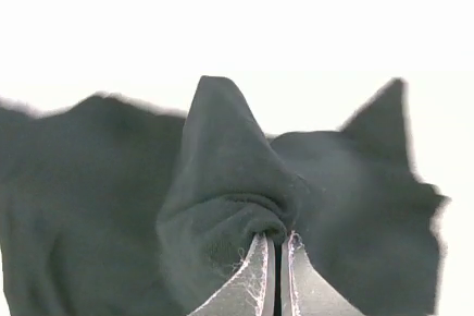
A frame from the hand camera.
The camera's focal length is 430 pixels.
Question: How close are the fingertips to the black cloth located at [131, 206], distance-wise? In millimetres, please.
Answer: 213mm

